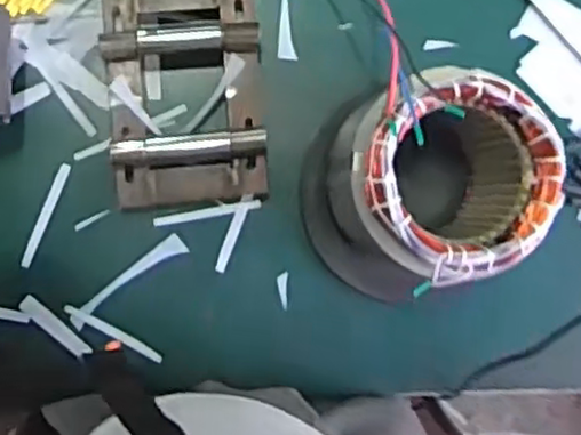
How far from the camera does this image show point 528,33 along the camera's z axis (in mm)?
759

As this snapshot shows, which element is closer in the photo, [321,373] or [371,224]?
[371,224]

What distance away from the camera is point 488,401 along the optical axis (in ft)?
5.384

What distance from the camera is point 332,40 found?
742 millimetres

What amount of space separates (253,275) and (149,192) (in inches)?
4.95

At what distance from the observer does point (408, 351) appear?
74.9 cm

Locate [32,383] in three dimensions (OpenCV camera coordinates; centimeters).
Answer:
(-23.2, 14.9, 71.2)

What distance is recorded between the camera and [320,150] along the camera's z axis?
0.733m

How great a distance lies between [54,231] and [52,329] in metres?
0.088

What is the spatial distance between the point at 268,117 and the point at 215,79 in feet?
0.202

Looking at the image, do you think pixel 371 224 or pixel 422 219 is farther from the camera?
pixel 422 219

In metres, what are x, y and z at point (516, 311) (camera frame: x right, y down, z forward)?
(0.212, 0.087, 0.774)

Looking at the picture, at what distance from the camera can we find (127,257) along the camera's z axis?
2.363 feet

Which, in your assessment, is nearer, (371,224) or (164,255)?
(371,224)

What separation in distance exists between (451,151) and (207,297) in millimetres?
260

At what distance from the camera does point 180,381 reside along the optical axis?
727mm

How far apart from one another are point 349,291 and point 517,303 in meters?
0.164

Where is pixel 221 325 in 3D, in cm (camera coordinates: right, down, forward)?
(-6.4, 9.9, 73.2)

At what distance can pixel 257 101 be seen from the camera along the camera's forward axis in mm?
714

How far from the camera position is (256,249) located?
0.735m

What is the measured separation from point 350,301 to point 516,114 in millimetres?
240
